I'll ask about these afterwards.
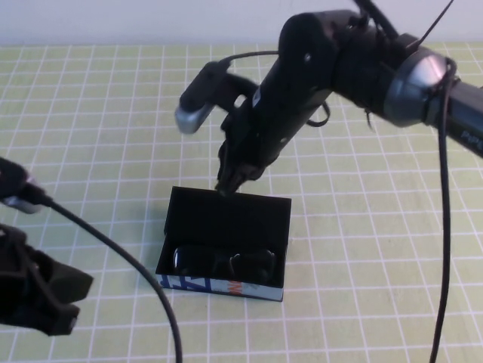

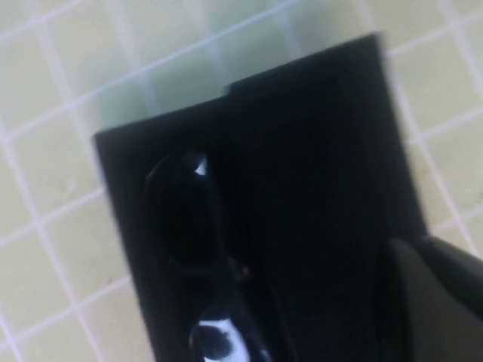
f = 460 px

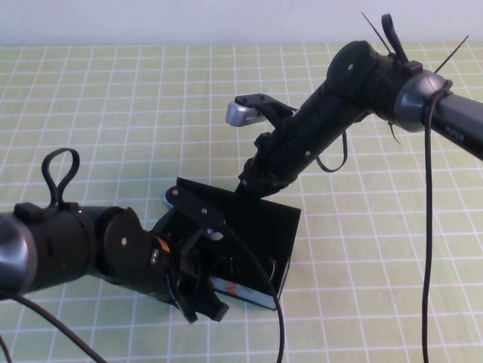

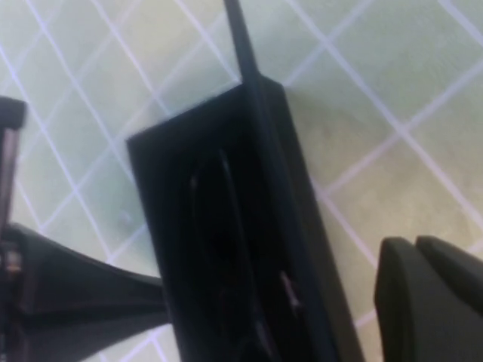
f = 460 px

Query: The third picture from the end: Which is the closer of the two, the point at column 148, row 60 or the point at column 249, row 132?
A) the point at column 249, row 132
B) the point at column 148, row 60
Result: A
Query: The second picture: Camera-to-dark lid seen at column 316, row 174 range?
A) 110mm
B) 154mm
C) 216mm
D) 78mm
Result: C
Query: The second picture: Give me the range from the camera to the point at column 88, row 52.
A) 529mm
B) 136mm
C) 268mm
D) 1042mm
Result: C
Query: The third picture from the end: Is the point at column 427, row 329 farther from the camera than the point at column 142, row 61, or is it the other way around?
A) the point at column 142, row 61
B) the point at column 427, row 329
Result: A
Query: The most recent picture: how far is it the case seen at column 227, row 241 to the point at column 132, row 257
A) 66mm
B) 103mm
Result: B
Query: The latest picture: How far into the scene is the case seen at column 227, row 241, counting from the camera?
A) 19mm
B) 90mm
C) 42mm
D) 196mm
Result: D
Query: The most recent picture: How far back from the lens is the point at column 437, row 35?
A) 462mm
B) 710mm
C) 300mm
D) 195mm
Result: D
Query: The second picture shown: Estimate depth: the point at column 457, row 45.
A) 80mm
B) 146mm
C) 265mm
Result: C
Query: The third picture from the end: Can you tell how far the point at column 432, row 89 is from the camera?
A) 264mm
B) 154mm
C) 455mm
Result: A
